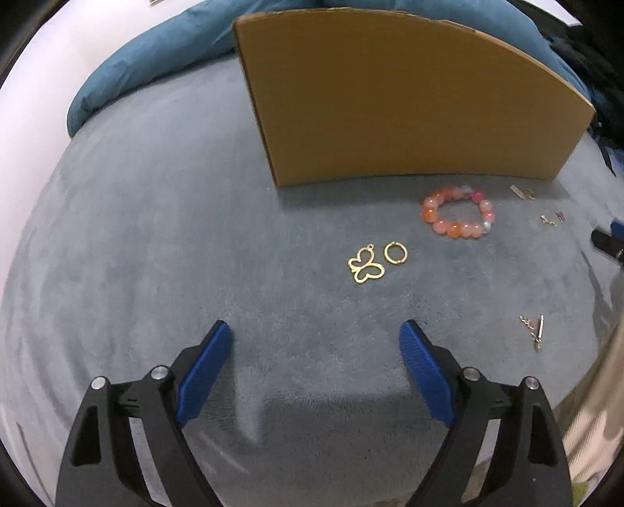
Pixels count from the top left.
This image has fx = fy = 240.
Q: I want to know how far the surface at x=170, y=344 is from the camera.
A: 4.4 inches.
Q: Which of the surface at x=359, y=399 and the surface at x=191, y=97 is at the front, depth-wise?
A: The surface at x=359, y=399.
Q: How far does the surface at x=350, y=247 lie from the point of view of this shot?
A: 5.2 inches.
Q: Verify: the surface at x=268, y=448 has smaller depth from the camera than the surface at x=440, y=132.
A: Yes.
Q: 7.3 inches — is the surface at x=162, y=349 closer than that to the camera?
A: Yes.
Q: need distance the surface at x=359, y=399 to the surface at x=350, y=247
A: 3.2 inches.
Q: Find the real distance, not the image one, between the surface at x=191, y=97 and the surface at x=268, y=448.
A: 17.1 inches.
Q: Estimate the real-world distance between the surface at x=440, y=132 and the surface at x=170, y=344.
A: 8.1 inches.
